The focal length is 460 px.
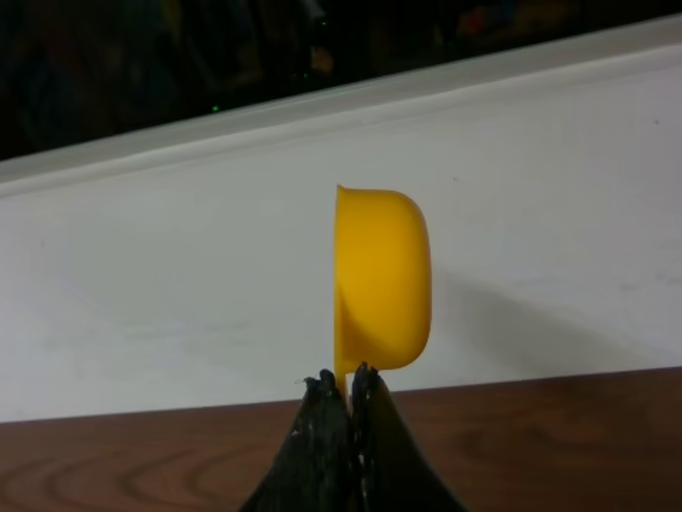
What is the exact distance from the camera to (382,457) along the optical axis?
66 millimetres

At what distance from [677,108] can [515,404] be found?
0.351 metres

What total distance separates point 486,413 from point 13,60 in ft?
4.132

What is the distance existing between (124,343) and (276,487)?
59.5cm

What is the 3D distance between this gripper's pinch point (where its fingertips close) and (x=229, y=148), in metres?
0.380

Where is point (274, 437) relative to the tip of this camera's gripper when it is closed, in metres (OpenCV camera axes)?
(-0.082, 0.195, 0.488)

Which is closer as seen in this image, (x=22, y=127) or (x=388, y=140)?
(x=388, y=140)

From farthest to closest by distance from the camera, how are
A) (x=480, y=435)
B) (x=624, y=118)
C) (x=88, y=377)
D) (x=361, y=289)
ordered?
(x=88, y=377)
(x=480, y=435)
(x=624, y=118)
(x=361, y=289)

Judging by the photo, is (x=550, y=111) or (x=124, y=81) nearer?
(x=550, y=111)

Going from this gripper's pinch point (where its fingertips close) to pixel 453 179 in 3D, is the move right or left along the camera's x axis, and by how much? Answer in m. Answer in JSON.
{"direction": "right", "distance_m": 0.108}

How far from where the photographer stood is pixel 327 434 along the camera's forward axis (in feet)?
0.251

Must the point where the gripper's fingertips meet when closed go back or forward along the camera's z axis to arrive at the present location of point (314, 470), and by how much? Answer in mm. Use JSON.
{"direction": "back", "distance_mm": 28}

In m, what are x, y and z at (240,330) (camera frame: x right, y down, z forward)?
(-0.122, 0.091, 0.561)

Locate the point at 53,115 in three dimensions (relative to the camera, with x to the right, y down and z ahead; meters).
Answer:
(-0.704, -0.343, 1.108)

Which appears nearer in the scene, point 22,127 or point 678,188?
point 678,188

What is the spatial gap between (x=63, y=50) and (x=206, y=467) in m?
0.996

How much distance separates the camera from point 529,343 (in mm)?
542

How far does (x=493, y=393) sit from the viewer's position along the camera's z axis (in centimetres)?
57.0

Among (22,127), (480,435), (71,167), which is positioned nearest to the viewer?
(71,167)

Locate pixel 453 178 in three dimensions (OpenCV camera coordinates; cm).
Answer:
(10.7, -7.3, 43.6)

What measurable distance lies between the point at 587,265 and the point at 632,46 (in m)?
0.211

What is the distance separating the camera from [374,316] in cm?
10.1

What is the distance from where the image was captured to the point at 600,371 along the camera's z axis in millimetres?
560

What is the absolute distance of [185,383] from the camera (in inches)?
24.43

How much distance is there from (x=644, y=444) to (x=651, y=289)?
0.161 m

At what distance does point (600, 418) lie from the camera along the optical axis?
1.678 ft

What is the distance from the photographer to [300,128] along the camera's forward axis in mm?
419
